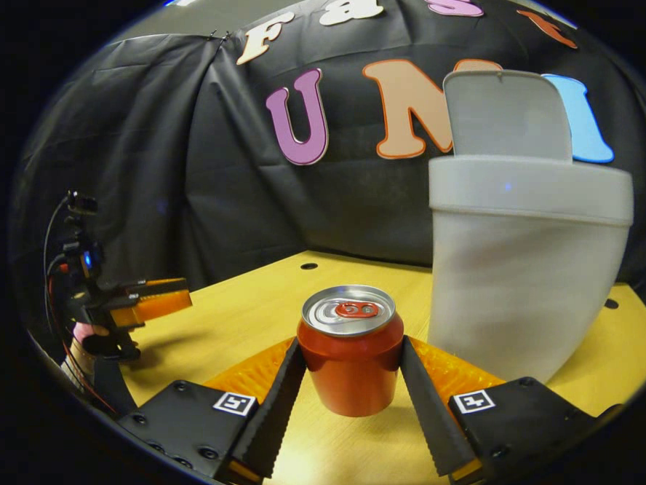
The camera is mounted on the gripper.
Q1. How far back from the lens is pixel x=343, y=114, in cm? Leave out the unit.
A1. 53.2

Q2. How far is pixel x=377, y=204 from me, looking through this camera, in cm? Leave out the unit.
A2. 60.9

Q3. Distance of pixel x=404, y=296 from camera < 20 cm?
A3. no

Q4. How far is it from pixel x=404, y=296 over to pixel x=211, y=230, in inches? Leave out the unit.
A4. 28.9

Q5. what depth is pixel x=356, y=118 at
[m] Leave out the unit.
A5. 0.519

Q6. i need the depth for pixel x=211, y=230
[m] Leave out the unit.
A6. 0.838

